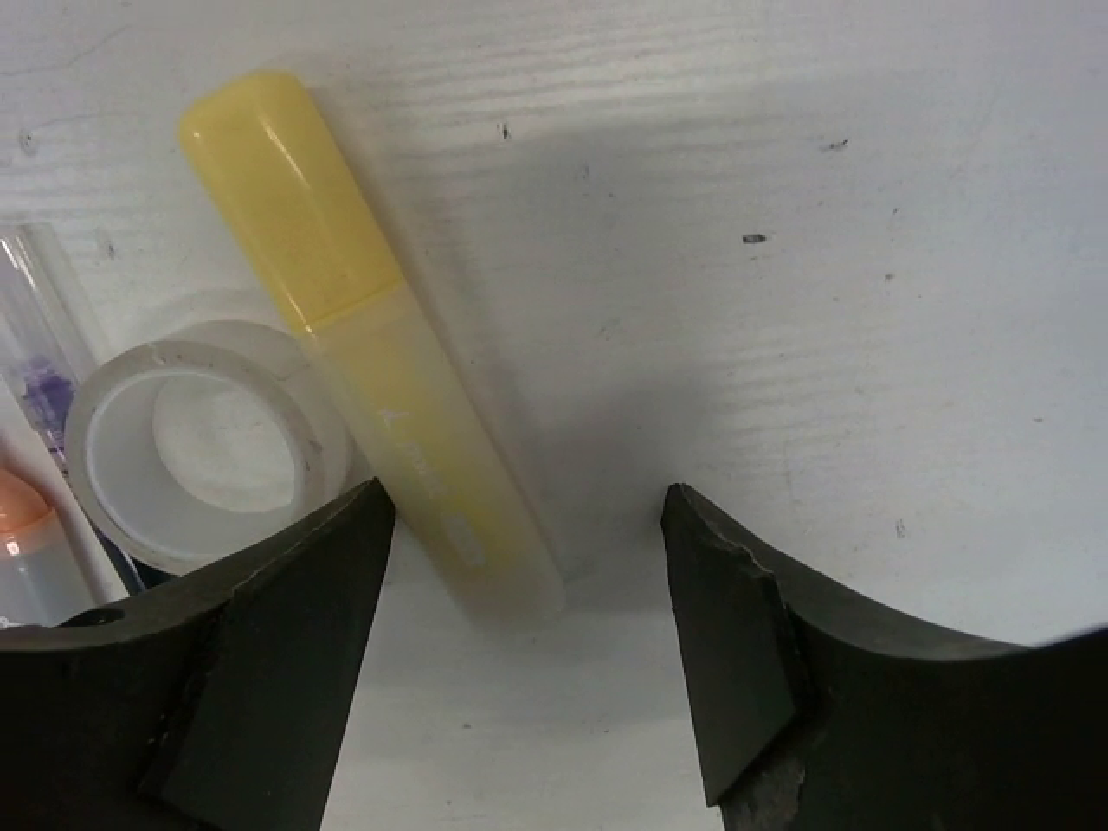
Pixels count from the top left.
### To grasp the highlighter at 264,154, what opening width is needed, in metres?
0.02 metres

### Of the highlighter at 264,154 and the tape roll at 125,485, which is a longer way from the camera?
The tape roll

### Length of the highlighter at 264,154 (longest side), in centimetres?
12 centimetres

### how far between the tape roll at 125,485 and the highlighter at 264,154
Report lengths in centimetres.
7 centimetres

